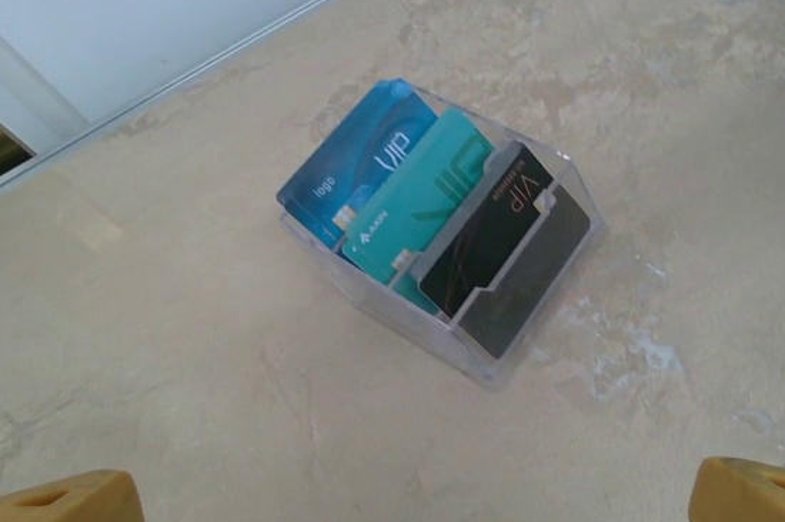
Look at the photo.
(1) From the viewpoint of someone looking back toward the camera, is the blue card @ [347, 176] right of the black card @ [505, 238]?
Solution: yes
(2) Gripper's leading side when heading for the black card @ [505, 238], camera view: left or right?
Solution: right
